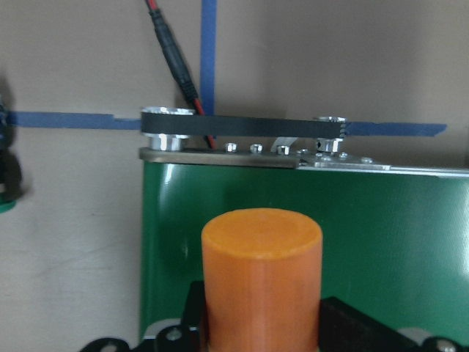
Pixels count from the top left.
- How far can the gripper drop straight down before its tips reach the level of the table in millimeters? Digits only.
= 99
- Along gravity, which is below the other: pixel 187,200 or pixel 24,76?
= pixel 24,76
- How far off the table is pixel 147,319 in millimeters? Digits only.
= 72
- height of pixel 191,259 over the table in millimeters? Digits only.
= 74
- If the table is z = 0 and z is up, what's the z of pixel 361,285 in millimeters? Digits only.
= 74
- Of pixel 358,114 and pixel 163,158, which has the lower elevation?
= pixel 358,114
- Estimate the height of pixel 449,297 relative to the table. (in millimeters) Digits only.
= 73
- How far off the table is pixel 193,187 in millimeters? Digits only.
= 73
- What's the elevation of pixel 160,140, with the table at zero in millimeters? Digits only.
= 70
